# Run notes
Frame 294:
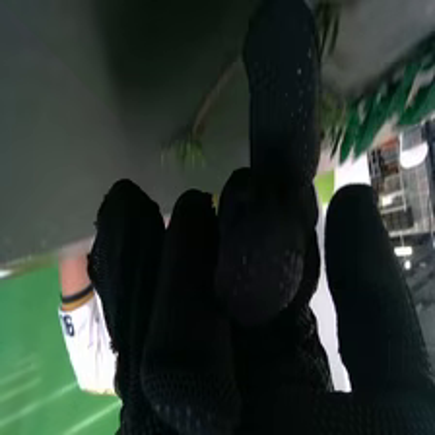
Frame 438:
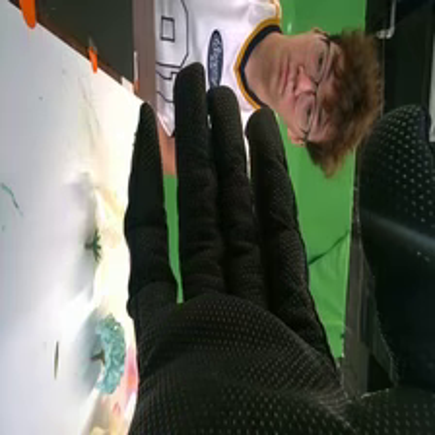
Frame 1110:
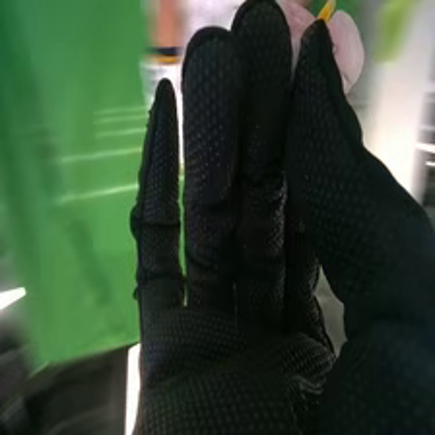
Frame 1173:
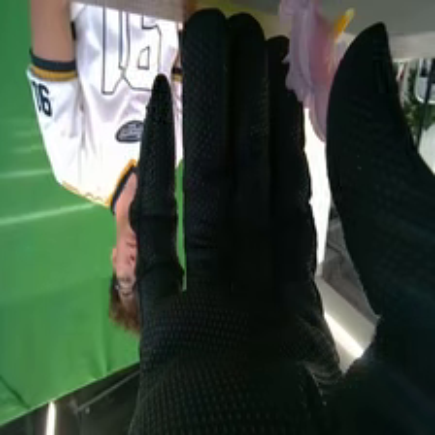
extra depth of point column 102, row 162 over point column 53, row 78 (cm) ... 12.5
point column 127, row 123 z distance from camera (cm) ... 67.6
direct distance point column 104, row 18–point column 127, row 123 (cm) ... 16.7
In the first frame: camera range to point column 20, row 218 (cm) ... 15.4
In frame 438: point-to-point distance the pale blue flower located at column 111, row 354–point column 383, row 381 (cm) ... 293.7
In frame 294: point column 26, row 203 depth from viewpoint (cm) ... 14.0
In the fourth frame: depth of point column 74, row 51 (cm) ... 58.6
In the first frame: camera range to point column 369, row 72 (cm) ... 13.7
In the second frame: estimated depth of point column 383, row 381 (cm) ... 230.8
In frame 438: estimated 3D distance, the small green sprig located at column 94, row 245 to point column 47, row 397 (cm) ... 8.5
